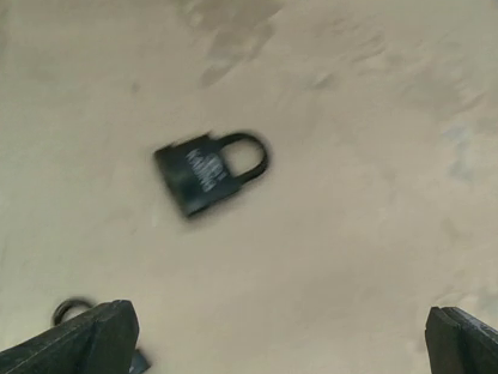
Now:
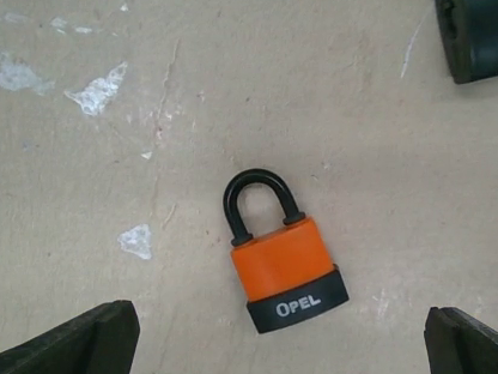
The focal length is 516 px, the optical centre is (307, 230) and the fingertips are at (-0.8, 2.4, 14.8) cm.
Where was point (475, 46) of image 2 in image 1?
[186, 198]
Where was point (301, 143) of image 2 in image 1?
[99, 277]
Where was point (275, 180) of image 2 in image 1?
[86, 301]
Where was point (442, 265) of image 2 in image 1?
[211, 335]
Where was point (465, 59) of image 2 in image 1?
[183, 207]
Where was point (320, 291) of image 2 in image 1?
[129, 363]
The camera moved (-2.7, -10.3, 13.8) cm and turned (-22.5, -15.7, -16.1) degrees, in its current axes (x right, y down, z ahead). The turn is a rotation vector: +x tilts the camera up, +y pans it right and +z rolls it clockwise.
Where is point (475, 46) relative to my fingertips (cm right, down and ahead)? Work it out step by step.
Match in image 1: (186, 198)
Lens distortion: small
Without the rotation = (186, 198) rotated by (22.5, 15.7, 16.1) degrees = (369, -33)
Shift in x = 369 - 475 = -106 px
Pixels from centre = 369 - 307 = 62 px
Depth = (focal length * move right - pixels from centre * move ahead) / shift = (516 * (-2.7) - 62 * 13.8) / (-106) = (-1393.2 - 855.6) / (-106) = -2248.8 / (-106) = 21.2 cm
Right of the camera = (x - centre x) * depth / focal length = (475 - 307) * 21.2 / 516 = 6.9 cm
Down from the camera = (y - centre y) * depth / focal length = (46 - 230) * 21.2 / 516 = -7.6 cm
Offset = (right, down, depth) - fingertips = (6.9, -7.6, 21.2) - (-0.8, 2.4, 14.8) = (7.7, -10.0, 6.4) cm
Between the fingers? no
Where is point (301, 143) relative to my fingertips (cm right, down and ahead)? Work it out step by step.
Match in image 1: (99, 277)
Lens distortion: small
Without the rotation = (99, 277) rotated by (22.5, 15.7, 16.1) degrees = (267, 34)
Shift in y = 34 - 143 = -109 px
Pixels from centre = 34 - 230 = -196 px
Depth = (focal length * move down - pixels from centre * move ahead) / shift = (516 * (-10.3) - (-196) * 13.8) / (-109) = (-5314.8 - (-2704.8)) / (-109) = -2610 / (-109) = 23.9 cm
Right of the camera = (x - centre x) * depth / focal length = (301 - 307) * 23.9 / 516 = -0.3 cm
Down from the camera = (y - centre y) * depth / focal length = (143 - 230) * 23.9 / 516 = -4.0 cm
Offset = (right, down, depth) - fingertips = (-0.3, -4.0, 23.9) - (-0.8, 2.4, 14.8) = (0.5, -6.4, 9.1) cm
Between the fingers? no
